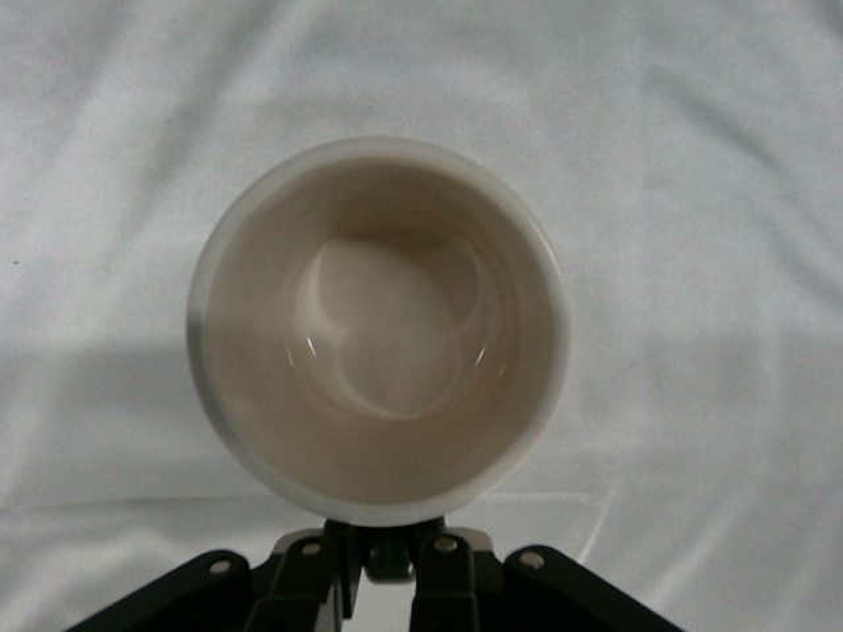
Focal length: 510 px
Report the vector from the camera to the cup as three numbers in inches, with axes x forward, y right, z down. [7.8, -0.7, 0.2]
